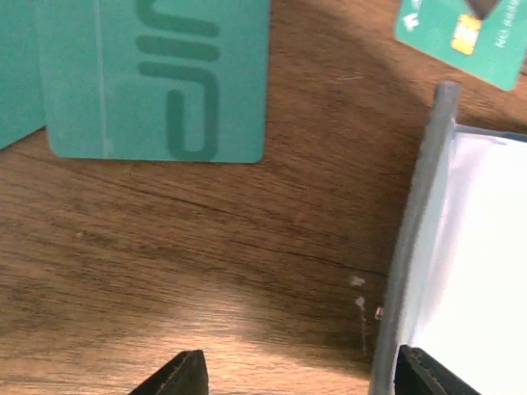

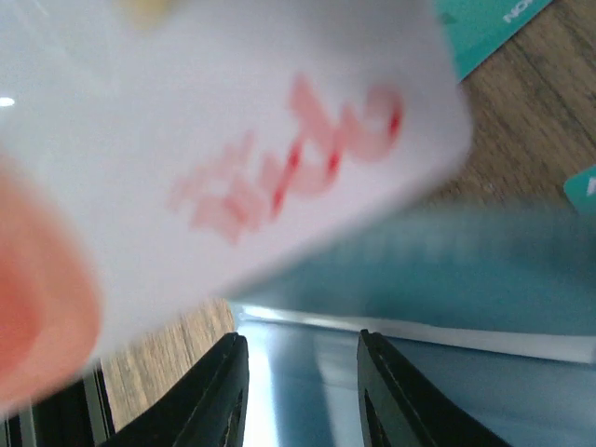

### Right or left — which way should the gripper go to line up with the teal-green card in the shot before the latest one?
Left.

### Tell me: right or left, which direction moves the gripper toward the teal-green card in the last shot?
Right.

